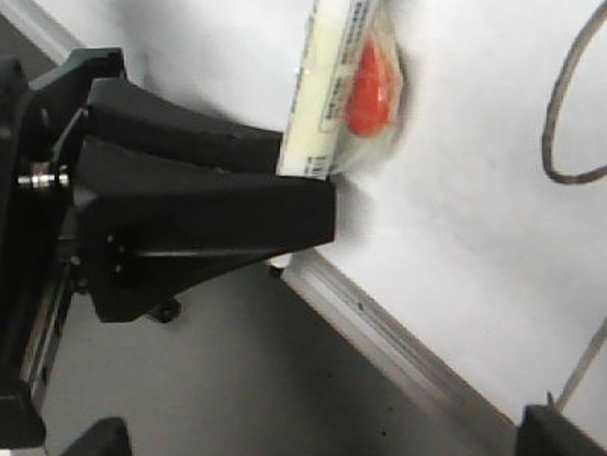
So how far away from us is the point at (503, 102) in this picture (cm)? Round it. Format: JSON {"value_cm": 19}
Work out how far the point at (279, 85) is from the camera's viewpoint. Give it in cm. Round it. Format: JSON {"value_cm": 25}
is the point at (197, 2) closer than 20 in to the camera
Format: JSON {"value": true}
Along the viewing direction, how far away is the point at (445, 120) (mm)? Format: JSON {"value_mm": 204}
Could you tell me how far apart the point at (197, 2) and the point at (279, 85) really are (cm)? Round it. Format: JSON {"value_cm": 5}
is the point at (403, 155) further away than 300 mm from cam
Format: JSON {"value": false}
